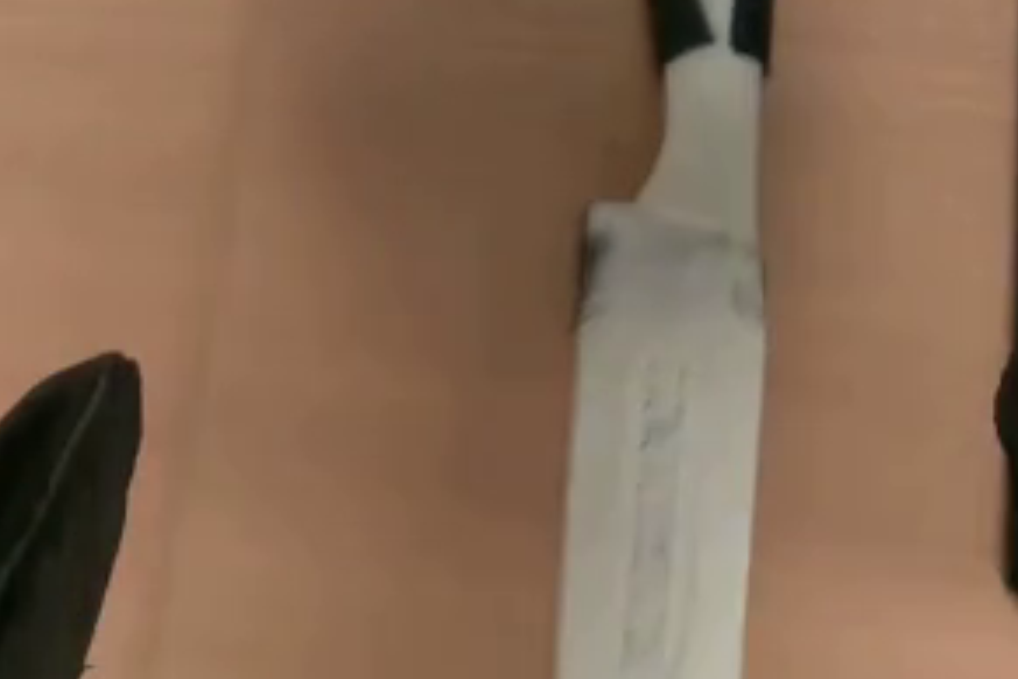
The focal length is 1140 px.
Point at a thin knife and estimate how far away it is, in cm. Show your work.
Position in the image: (666, 481)
Endpoints: (577, 353), (765, 366)
Span in the image = √((765 - 577)² + (366 - 353)²) = 188 px
True span ≈ 4.3 cm
Depth = focal length · true span / span in the image = 1140 · 4.3 / 188 = 26.1 cm
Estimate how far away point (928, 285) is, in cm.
27.7
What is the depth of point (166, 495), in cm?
28.1
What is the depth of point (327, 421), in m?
0.28
